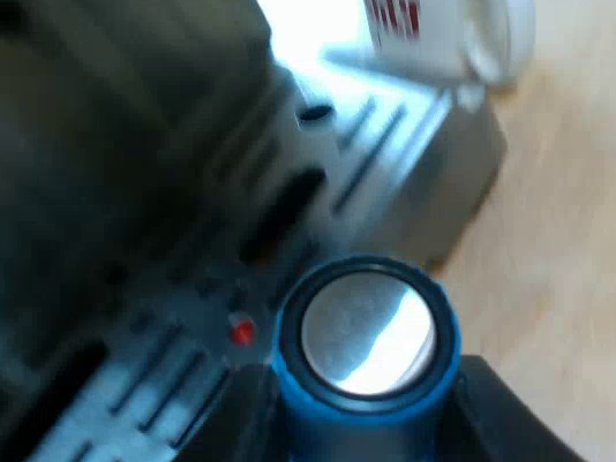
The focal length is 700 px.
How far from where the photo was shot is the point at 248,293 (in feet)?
0.909

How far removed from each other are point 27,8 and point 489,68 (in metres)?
0.228

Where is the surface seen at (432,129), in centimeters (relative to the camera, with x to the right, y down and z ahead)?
(5.4, -4.4, 30.5)

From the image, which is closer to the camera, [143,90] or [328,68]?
[143,90]

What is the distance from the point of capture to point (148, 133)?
12.95 inches

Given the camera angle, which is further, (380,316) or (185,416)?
(185,416)

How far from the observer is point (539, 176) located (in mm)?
348

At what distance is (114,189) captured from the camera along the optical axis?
321 millimetres

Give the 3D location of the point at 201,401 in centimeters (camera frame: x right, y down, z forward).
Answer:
(-3.8, 6.2, 25.3)

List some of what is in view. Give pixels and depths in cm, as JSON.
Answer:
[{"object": "drip tray", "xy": [136, 393], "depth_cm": 26.3}]

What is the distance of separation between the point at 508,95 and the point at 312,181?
0.144 meters

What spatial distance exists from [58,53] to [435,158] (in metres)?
0.157

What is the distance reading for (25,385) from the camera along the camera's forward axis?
0.914 ft

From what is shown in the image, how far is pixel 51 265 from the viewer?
30.5 centimetres

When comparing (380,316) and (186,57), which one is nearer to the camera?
(380,316)

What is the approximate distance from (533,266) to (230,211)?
0.140 m

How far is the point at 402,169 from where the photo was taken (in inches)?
11.62

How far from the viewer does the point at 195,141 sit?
1.115 feet
